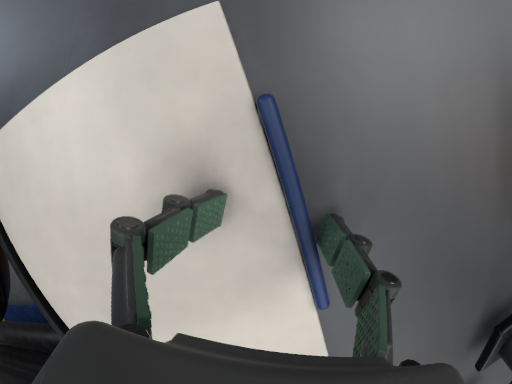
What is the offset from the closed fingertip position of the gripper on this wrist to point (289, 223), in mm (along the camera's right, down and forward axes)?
(19, 2, 13)

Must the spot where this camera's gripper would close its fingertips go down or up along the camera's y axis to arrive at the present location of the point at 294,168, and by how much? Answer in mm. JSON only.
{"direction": "up", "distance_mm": 36}

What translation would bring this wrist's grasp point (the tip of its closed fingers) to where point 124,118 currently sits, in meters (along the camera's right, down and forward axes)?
(-0.094, -0.070, -0.014)

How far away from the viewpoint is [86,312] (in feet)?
0.69

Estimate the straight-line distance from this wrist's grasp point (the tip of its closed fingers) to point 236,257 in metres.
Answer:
0.04

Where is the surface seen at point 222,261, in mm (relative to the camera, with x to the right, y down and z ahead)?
(-25, 53, 191)

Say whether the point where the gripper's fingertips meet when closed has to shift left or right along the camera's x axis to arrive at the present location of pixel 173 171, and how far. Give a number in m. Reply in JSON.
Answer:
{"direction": "left", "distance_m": 0.060}

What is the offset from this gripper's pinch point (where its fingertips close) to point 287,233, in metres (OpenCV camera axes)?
(0.018, 0.009, 0.016)

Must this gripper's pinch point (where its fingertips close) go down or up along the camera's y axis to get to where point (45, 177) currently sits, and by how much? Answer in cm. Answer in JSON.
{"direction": "up", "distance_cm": 3.3}

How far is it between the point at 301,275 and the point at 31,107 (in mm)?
260

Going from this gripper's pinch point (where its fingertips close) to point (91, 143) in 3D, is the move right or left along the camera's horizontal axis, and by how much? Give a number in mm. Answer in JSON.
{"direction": "left", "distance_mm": 123}

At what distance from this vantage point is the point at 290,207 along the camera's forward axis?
0.17 meters

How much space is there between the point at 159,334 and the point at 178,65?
0.777 feet

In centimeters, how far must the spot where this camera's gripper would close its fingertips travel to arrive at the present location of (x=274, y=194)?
2.1

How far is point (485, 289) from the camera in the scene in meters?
0.23

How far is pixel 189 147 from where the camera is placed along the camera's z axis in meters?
0.16

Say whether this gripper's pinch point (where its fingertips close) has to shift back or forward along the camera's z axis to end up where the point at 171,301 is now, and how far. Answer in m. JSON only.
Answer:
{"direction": "forward", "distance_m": 0.034}

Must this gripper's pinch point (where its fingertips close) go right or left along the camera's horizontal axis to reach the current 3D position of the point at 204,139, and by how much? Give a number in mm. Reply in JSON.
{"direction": "left", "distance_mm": 38}

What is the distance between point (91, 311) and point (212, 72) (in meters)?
0.25

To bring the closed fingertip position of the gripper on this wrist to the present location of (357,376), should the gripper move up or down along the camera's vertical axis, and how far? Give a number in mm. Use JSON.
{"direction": "down", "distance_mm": 16}
